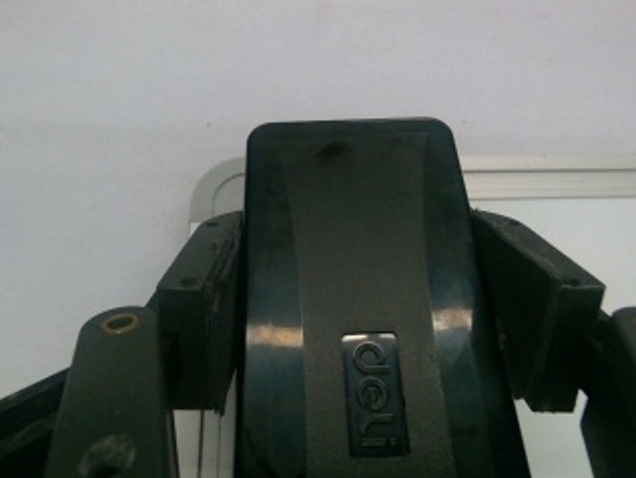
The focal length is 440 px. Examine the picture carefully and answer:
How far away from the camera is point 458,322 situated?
81mm

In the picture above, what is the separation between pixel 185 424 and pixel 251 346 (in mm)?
30

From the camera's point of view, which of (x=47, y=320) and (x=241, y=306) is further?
(x=47, y=320)

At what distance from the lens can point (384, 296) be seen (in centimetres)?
8.2

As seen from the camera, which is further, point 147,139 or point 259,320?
point 147,139

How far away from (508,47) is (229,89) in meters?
0.129

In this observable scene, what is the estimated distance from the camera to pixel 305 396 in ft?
0.239

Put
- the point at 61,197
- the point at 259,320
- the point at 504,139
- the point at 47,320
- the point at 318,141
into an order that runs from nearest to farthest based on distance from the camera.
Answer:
the point at 259,320 < the point at 318,141 < the point at 47,320 < the point at 61,197 < the point at 504,139

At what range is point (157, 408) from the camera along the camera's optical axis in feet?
0.168

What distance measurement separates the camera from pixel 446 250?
8.9 cm

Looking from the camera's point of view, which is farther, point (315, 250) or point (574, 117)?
point (574, 117)

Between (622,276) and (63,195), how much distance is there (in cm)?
18.3

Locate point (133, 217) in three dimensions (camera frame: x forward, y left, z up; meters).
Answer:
(0.143, 0.061, 0.007)

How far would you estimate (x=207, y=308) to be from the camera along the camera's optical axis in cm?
6.9

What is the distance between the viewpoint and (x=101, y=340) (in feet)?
0.206

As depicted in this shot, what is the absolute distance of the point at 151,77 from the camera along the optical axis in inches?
6.93

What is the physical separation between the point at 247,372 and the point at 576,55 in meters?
0.211

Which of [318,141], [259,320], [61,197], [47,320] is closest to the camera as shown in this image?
[259,320]

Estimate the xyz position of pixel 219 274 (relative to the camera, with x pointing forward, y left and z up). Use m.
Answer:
(0.077, 0.017, -0.006)

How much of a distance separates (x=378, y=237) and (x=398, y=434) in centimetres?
3.7

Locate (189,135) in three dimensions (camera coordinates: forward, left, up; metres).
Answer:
(0.162, 0.048, 0.039)

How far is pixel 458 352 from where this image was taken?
0.078 m

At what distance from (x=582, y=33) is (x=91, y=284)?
240mm
